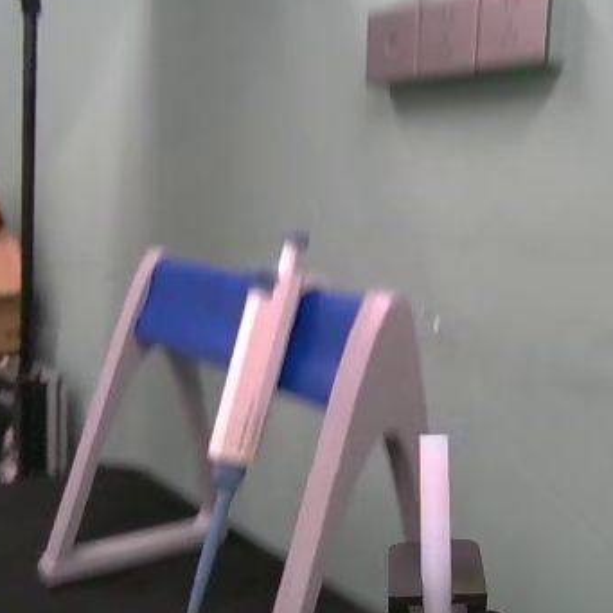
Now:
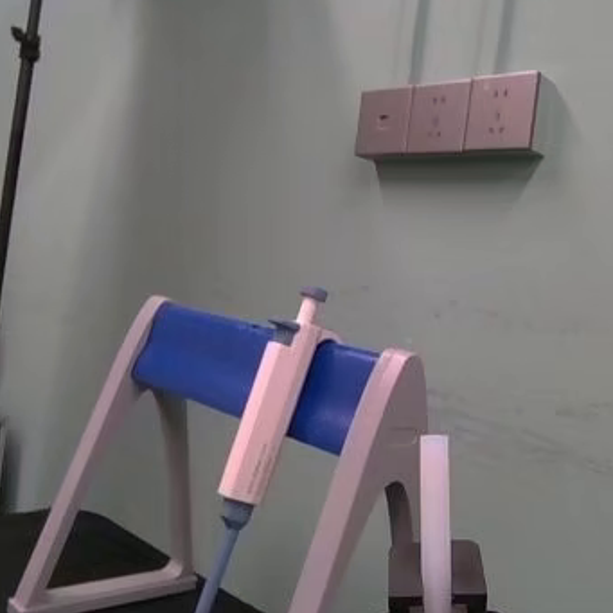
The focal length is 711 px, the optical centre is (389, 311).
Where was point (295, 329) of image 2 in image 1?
[275, 280]
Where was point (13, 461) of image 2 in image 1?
[77, 413]
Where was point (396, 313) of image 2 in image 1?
[419, 247]
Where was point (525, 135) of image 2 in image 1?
[540, 46]
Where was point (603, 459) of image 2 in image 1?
out of view
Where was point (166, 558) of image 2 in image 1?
[194, 508]
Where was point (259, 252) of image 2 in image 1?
[281, 194]
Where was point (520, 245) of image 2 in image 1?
[542, 165]
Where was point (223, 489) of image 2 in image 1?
[214, 448]
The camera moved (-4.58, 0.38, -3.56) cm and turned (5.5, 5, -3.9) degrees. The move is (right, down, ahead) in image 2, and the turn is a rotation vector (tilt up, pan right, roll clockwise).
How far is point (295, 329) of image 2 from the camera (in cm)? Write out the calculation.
Match in image 1: (275, 280)
Lens distortion: small
Corrected for the turn = (275, 280) rotated by (-5.5, -5, 3.9) degrees = (210, 338)
Parallax in x = 210 - 295 = -85 px
Pixels from centre = 210 - 389 = -179 px
Depth = (focal length · move right - pixels from centre · move ahead) / parallax = (711 · (-4.58) - (-179) · (-3.56)) / (-85) = (-3256.38 - 637.24) / (-85) = -3893.62 / (-85) = 45.8 cm
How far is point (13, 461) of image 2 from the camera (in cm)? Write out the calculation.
Match in image 1: (77, 413)
Lens distortion: small
Corrected for the turn = (77, 413) rotated by (-5.5, -5, 3.9) degrees = (-16, 465)
Parallax in x = -16 - 13 = -29 px
Pixels from centre = -16 - 389 = -405 px
Depth = (focal length · move right - pixels from centre · move ahead) / parallax = (711 · (-4.58) - (-405) · (-3.56)) / (-29) = (-3256.38 - 1441.8) / (-29) = -4698.18 / (-29) = 162.0 cm
